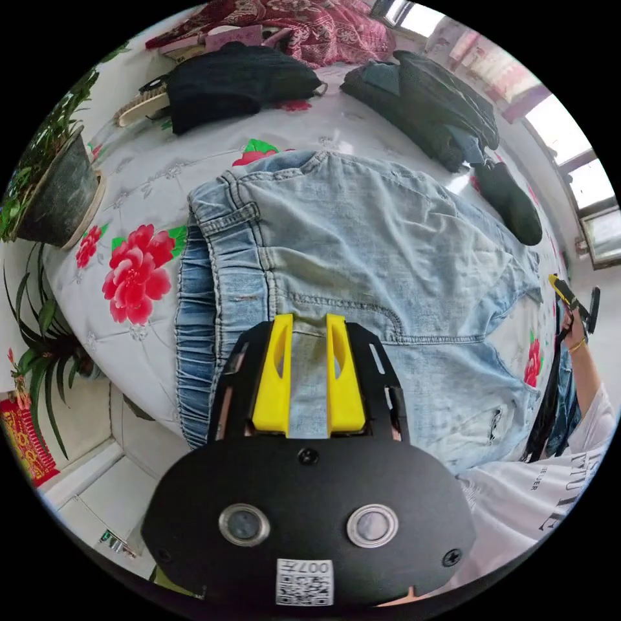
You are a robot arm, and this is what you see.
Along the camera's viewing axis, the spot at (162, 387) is 5.8in out.
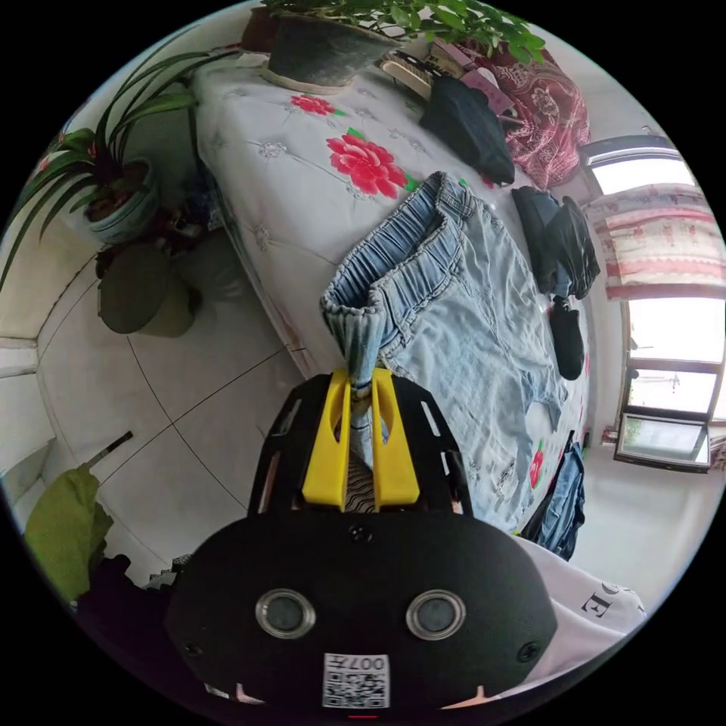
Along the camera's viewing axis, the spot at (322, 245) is 7.3in out.
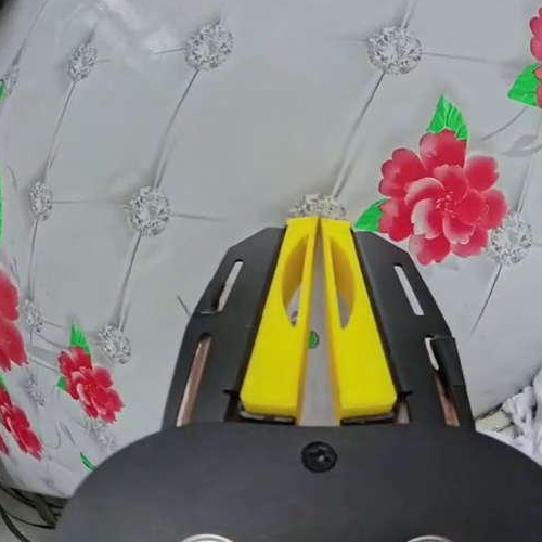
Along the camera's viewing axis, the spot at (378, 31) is 5.7in out.
